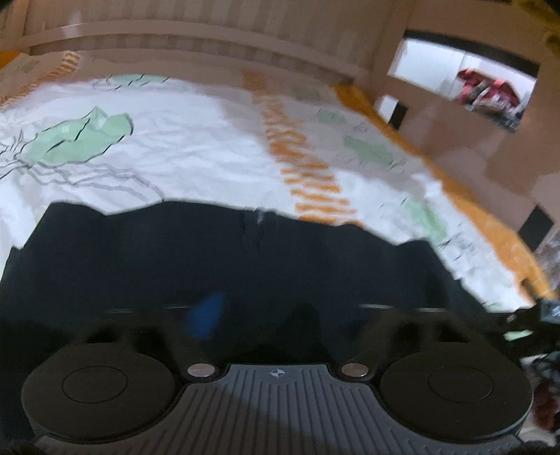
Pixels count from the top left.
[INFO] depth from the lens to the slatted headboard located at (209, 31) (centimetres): 82.5
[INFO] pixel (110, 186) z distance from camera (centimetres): 24.6
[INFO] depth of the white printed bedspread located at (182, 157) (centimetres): 33.0
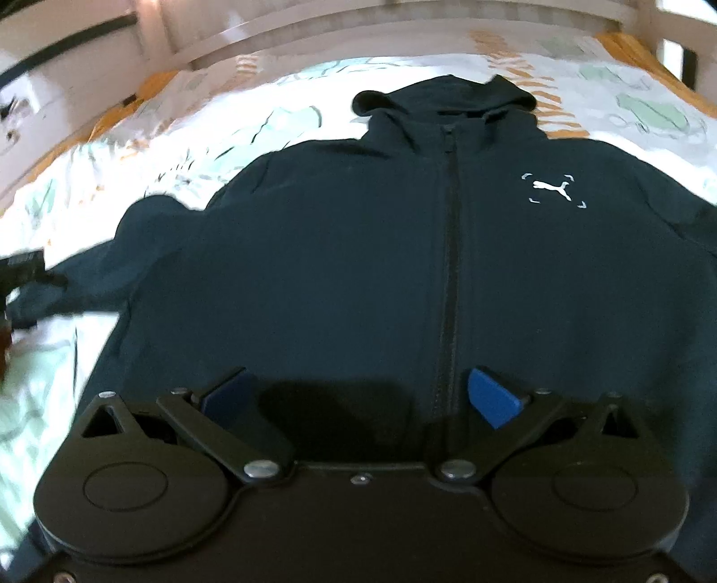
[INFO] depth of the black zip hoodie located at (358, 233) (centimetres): 20.5
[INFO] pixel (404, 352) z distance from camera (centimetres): 15.1
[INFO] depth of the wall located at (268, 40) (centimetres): 95.6
